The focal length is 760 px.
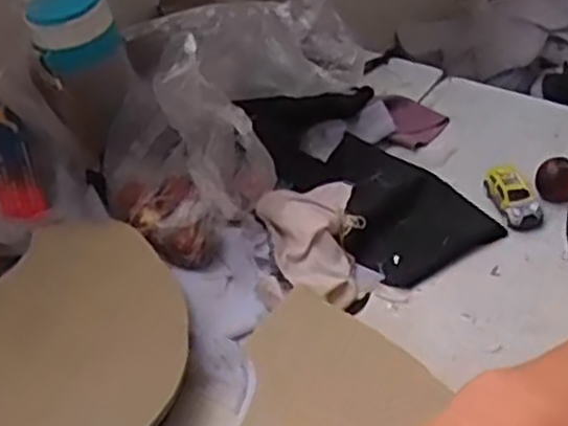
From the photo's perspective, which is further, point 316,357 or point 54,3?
point 54,3

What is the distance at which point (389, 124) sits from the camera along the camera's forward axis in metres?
0.693

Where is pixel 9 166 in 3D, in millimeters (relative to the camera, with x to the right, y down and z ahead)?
(-235, -39, 678)

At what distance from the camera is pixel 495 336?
521mm

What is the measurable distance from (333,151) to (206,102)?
154 millimetres

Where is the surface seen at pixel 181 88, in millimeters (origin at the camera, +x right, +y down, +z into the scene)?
(-74, -91, 567)

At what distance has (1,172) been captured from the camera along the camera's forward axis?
67.2cm

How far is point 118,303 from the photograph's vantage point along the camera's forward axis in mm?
546

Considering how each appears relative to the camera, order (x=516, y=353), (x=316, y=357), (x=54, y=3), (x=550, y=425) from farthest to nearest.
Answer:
1. (x=54, y=3)
2. (x=516, y=353)
3. (x=316, y=357)
4. (x=550, y=425)

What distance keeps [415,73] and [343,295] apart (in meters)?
0.305

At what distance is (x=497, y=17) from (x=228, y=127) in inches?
33.40

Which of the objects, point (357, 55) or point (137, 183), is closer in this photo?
point (137, 183)

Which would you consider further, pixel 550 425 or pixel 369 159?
pixel 369 159

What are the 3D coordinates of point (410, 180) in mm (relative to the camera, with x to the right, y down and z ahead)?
(108, -28, 647)

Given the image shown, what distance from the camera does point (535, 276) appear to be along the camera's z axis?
555 mm

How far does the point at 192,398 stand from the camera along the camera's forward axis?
21.03 inches

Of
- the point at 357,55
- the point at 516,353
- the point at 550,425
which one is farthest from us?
the point at 357,55

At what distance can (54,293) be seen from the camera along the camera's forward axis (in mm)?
546

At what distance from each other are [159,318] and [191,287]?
0.051m

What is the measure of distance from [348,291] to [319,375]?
0.472 ft

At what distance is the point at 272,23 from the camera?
1.973 feet

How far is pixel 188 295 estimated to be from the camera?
58.2 centimetres
